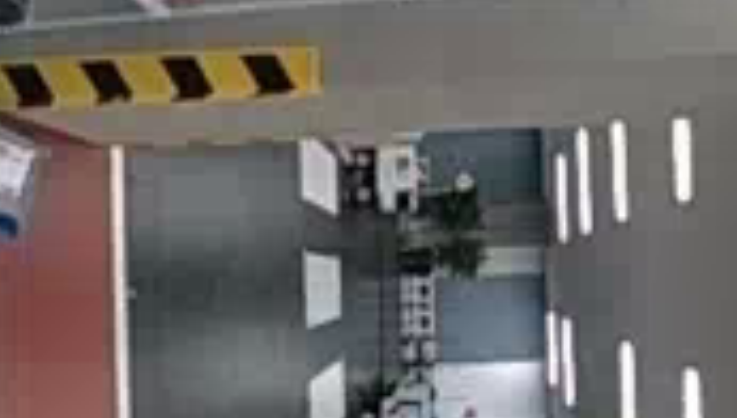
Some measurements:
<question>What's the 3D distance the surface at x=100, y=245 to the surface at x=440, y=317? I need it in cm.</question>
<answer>667.2</answer>
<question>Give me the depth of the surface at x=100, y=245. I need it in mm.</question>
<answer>2963</answer>
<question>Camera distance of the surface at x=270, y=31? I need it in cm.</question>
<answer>210.0</answer>
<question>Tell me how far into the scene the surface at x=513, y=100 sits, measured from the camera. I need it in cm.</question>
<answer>238.1</answer>
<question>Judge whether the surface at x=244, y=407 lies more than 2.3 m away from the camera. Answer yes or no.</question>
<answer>Yes.</answer>
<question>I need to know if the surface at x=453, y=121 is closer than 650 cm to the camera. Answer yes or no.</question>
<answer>Yes.</answer>
